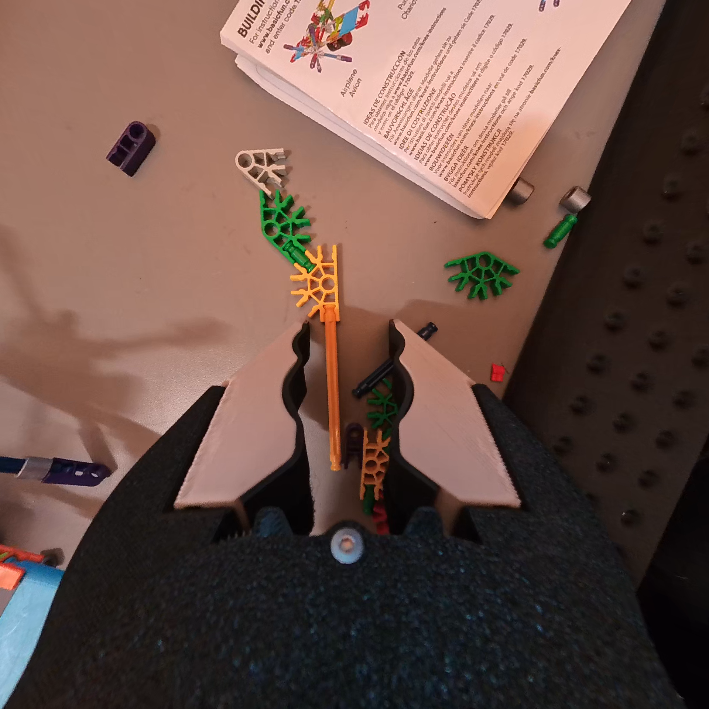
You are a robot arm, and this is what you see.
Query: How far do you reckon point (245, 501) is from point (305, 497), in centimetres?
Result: They're about 11.0 centimetres apart.
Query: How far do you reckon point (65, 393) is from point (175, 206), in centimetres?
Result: They're about 11.1 centimetres apart.
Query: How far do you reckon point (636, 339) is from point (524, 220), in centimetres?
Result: They're about 7.9 centimetres apart.
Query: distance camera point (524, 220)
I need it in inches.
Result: It's about 6.1 inches away.
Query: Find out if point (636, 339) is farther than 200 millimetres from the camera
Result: No.
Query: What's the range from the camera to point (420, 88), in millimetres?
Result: The depth is 135 millimetres.
